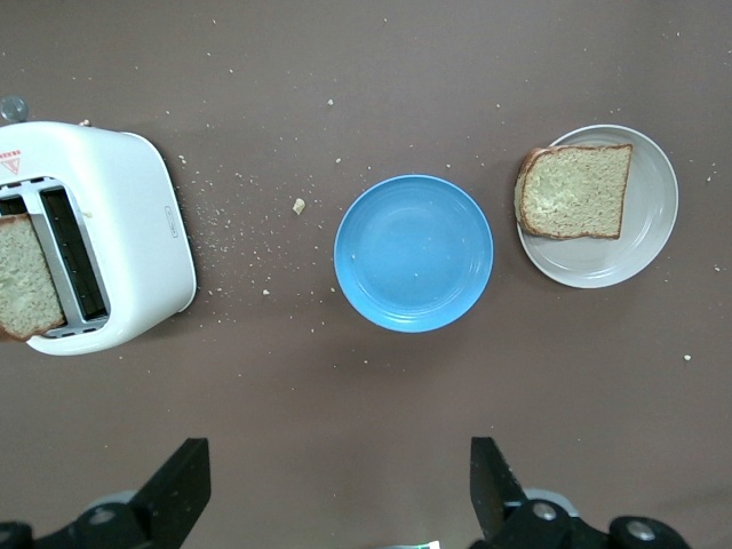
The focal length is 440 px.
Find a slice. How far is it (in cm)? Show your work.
Position in the image: (570, 188)
Opposite edges: (573, 146), (573, 237)
Size in pixels = 237 - 146 = 91 px
Real size ≈ 10.6 cm
Distance = focal length × real size / size in pixels = 440 × 10.6 / 91 = 51.3 cm
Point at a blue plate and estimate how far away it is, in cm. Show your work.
Position in the image: (413, 256)
Opposite edges: (334, 253), (492, 253)
Size in pixels = 492 - 334 = 158 px
Real size ≈ 19.6 cm
Distance = focal length × real size / size in pixels = 440 × 19.6 / 158 = 54.6 cm
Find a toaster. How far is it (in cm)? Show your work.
Position in the image: (93, 188)
Opposite edges: (72, 124), (119, 344)
Size in pixels = √((119 - 72)² + (344 - 124)²) = 225 px
Real size ≈ 21.0 cm
Distance = focal length × real size / size in pixels = 440 × 21.0 / 225 = 41.1 cm
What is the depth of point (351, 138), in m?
0.54
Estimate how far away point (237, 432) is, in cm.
62.9
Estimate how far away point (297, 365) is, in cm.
60.6
